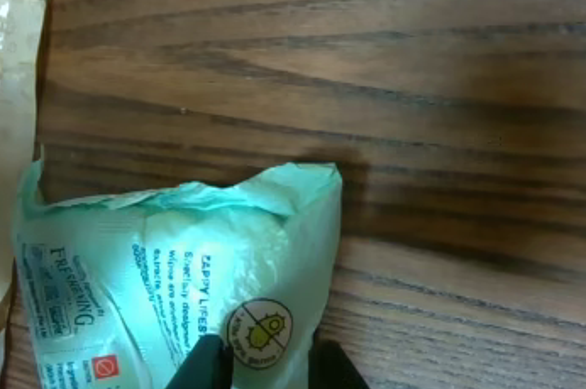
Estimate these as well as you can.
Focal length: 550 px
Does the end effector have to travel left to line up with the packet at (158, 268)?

yes

